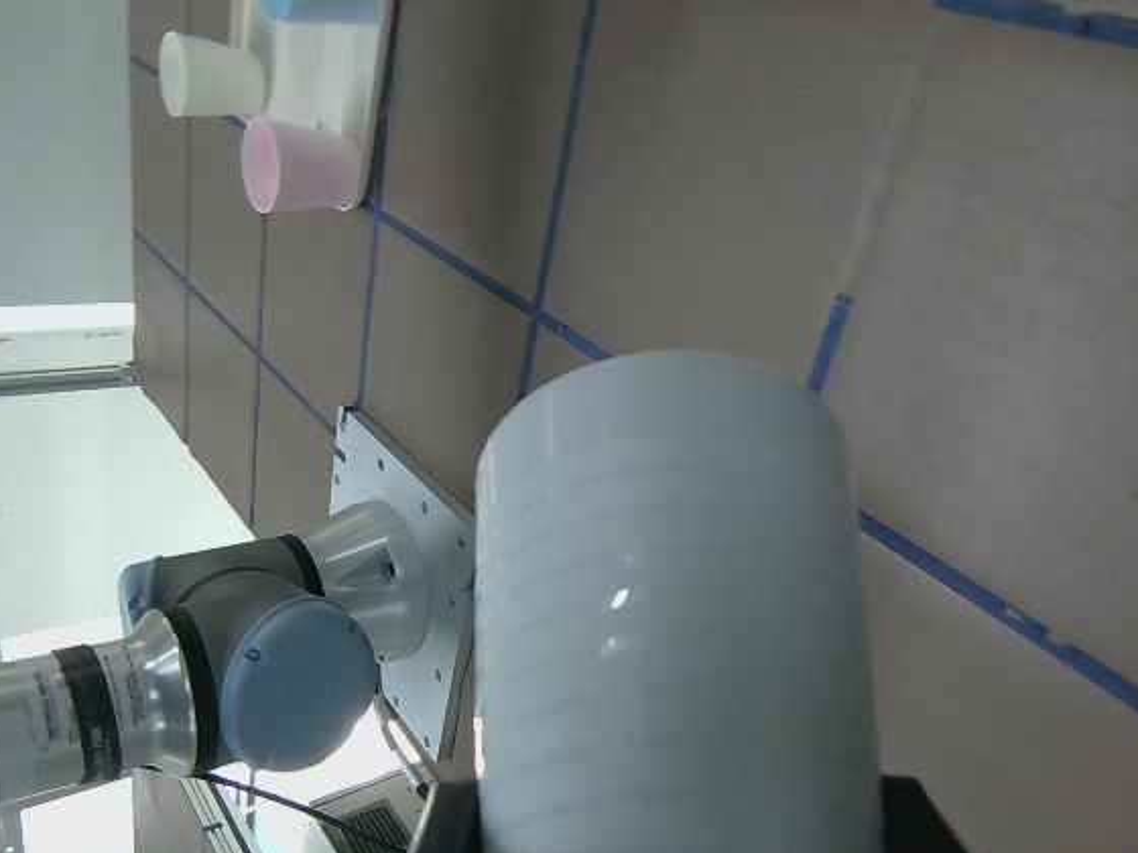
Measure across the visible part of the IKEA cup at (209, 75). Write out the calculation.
True size ≈ 10.1 cm
Edges: (159, 75), (265, 75)
Size in the image = 265 - 159 = 106 px
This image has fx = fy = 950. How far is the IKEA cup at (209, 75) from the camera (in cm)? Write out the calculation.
Distance from the camera = focal length · true size / size in the image = 950 · 10.1 / 106 = 90.5 cm
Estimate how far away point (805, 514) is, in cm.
14.5
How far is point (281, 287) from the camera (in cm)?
100.9
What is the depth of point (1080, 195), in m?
0.384
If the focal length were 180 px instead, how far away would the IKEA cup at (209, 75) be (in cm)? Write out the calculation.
Distance from the camera = focal length · true size / size in the image = 180 · 10.1 / 106 = 17.2 cm
